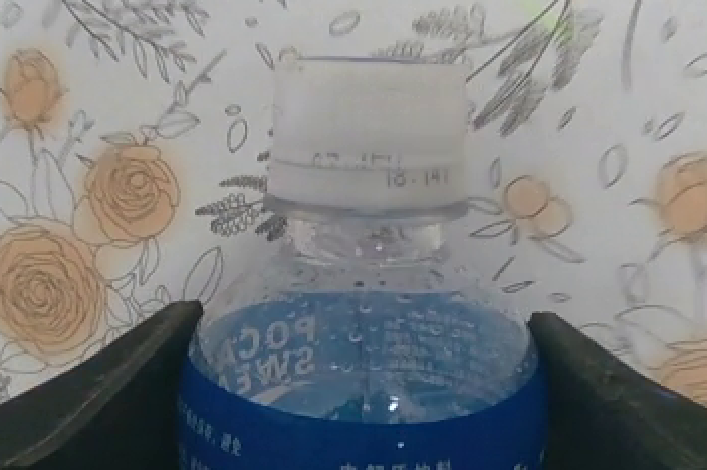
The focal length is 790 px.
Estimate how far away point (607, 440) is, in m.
0.10
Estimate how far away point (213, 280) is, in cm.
21.1
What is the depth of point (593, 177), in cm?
18.8
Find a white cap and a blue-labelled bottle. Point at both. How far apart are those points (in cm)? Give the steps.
White cap: at (368, 133), depth ≈ 10.9 cm
Blue-labelled bottle: at (362, 396), depth ≈ 10.5 cm
Offset in the image plane ≈ 3.5 cm
Depth offset = 10.9 - 10.5 = 0.4 cm
Total distance = sqrt(offset in the image plane^2 + depth offset^2) = sqrt(3.5^2 + 0.4^2) = 3.5 cm
